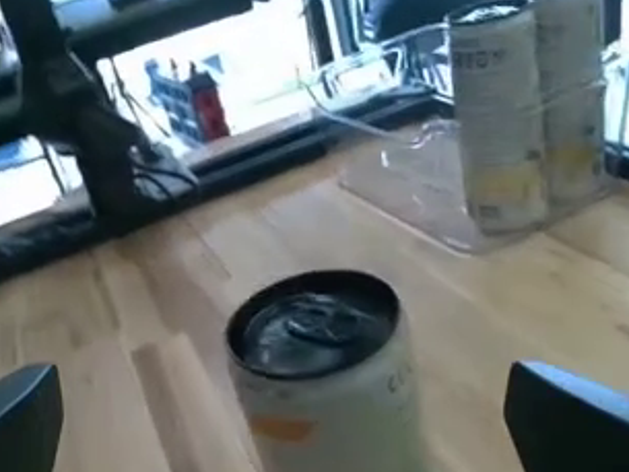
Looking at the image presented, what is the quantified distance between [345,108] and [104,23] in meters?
0.527

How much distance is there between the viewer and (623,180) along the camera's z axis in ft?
1.850

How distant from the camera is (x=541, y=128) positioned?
49.8cm

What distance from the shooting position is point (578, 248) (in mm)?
494

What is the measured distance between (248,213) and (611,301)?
0.347 m

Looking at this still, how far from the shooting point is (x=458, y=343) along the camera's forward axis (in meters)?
0.427

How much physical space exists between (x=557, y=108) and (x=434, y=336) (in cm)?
18.9

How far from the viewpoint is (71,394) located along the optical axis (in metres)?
0.458

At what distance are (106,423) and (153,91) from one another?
135.20 inches

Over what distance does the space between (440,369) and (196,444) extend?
0.498 feet

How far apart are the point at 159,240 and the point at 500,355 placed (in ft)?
1.213

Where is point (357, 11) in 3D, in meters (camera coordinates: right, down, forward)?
(0.162, -0.898, 2.785)

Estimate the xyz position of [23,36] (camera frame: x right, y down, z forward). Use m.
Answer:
(-0.264, -0.182, 0.589)

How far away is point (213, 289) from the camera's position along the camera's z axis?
0.549 metres

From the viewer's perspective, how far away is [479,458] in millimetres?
344

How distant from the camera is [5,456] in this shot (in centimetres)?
8.0

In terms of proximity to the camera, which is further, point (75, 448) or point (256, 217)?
point (256, 217)

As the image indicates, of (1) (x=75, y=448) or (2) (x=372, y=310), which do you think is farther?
(1) (x=75, y=448)

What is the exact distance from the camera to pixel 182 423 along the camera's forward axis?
0.409 metres

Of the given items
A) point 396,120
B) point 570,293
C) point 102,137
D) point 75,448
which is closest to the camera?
point 75,448

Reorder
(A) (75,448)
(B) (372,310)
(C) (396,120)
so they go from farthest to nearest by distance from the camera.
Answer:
(C) (396,120) → (A) (75,448) → (B) (372,310)

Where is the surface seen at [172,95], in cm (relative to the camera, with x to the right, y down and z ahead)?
(-77.0, -74.9, 357.5)

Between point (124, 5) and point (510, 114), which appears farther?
point (124, 5)
